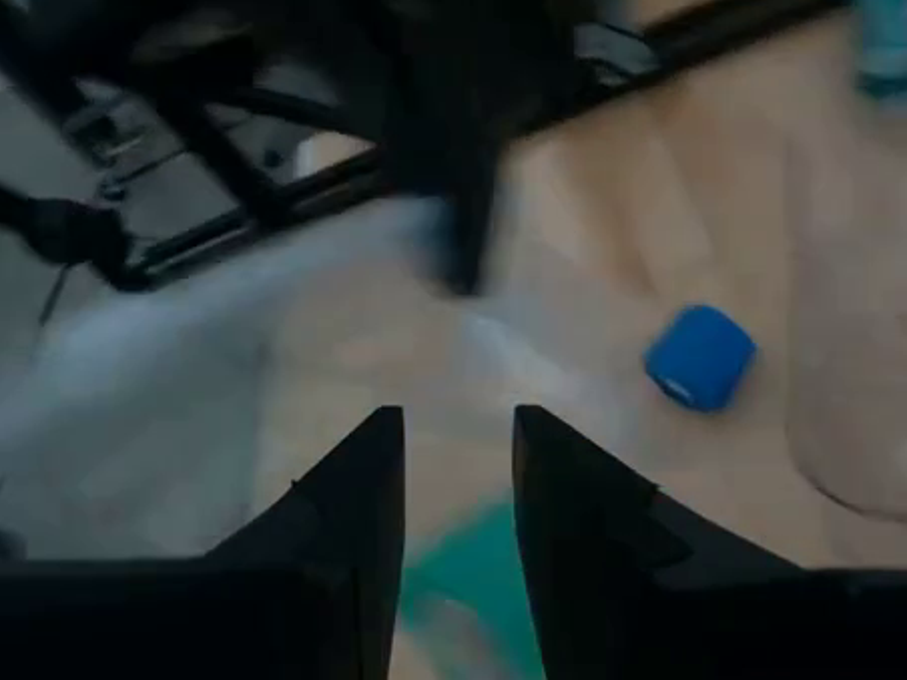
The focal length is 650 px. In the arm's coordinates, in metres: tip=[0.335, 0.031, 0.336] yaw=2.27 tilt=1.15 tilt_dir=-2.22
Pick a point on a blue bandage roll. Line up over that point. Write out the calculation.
Blue bandage roll: at (699, 356)
Spot straight below the gripper: below the picture
Gap right in the picture ≈ 0.063 m
Gap up in the picture ≈ 0.203 m
Picture right, in the arm's axes = (cos(yaw), sin(yaw)) = (cos(2.27), sin(2.27)) = (-0.644, 0.765)
Picture up, in the arm's axes = (-sin(yaw), cos(yaw)) = (-0.765, -0.644)
Move = gap right × picture right + gap up × picture up = 0.063 × (-0.644, 0.765) + 0.203 × (-0.765, -0.644) = (-0.196, -0.083) m
New position = tip + move = (0.335, 0.031) + (-0.196, -0.083) = (0.139, -0.052) m
Length of the move = √((-0.196)² + (-0.083)²) = 0.213 m
Lined up before moving (within 0.02 m)? 0.213 ≥ 0.02, so no
